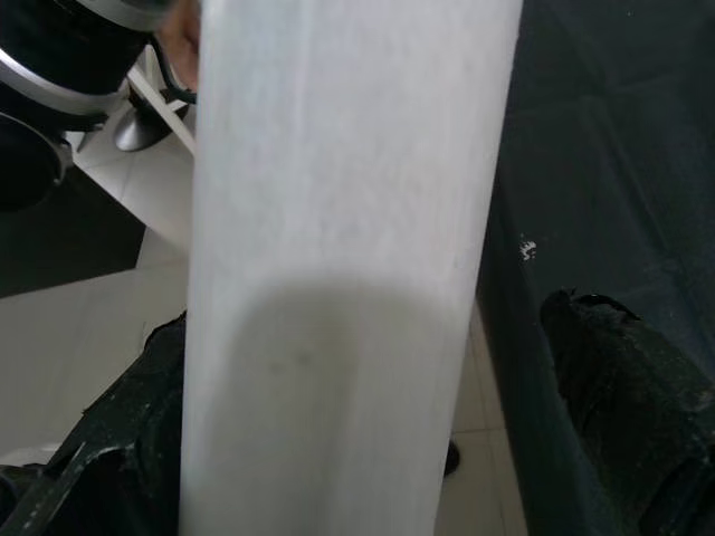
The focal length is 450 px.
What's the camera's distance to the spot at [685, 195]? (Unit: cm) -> about 22.5 cm
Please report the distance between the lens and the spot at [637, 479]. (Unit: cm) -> about 6.6 cm
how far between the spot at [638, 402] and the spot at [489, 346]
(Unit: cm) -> about 15.5 cm
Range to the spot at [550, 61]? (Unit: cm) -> about 29.7 cm
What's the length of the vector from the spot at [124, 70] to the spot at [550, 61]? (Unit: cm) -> about 25.7 cm
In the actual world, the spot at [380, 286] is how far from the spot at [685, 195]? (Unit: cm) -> about 23.7 cm
